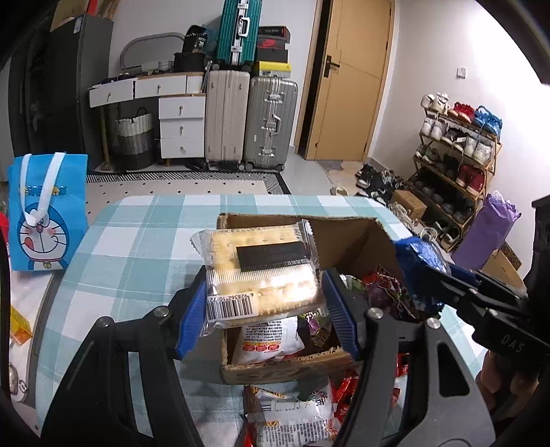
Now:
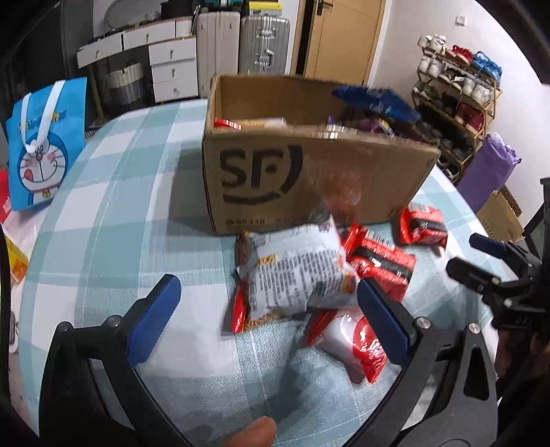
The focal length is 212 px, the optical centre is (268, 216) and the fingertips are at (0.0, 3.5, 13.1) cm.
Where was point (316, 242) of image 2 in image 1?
[312, 415]
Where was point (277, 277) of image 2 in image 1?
[280, 435]
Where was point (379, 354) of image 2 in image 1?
out of view
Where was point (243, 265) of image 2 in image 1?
[250, 413]
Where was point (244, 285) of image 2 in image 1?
[252, 429]
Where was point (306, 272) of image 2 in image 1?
[302, 435]
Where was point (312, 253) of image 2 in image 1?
[308, 423]
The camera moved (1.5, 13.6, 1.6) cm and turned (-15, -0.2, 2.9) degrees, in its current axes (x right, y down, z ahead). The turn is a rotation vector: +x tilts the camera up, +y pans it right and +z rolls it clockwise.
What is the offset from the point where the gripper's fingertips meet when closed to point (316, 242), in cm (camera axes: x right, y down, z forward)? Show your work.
Match in image 1: (312, 415)
Lens distortion: too large to triangulate
Estimated depth ≈ 17.1 cm
Right of the camera = (x - centre x) * depth / focal length = (316 - 268) * 17.1 / 212 = 3.9 cm
Down from the camera = (y - centre y) * depth / focal length = (242 - 216) * 17.1 / 212 = 2.1 cm
From the fingertips = (right, down, depth) - fingertips = (3.9, 2.1, 17.1) - (0.0, 3.5, 13.1) = (3.9, -1.4, 4.0) cm
Would the fingertips close on that exact spot? no
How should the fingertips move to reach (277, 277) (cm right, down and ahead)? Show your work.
Match in image 1: (280, 435)
Lens distortion: too large to triangulate
Estimated depth ≈ 16.3 cm
Right of the camera ≈ 0.7 cm
Down from the camera ≈ 4.9 cm
From the fingertips = (right, down, depth) - fingertips = (0.7, 4.9, 16.3) - (0.0, 3.5, 13.1) = (0.7, 1.4, 3.2) cm
Would the fingertips close on that exact spot? no
